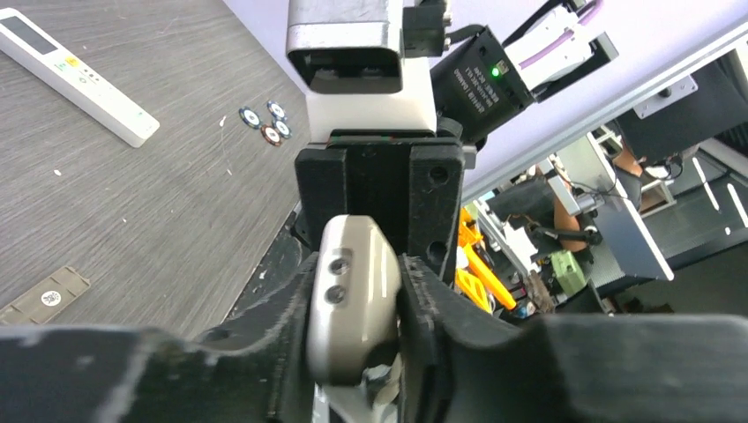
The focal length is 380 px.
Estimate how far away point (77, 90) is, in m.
0.352
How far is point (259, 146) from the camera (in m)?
0.566
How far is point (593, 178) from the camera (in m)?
0.914
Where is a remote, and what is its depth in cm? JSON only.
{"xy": [29, 46], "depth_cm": 33.6}
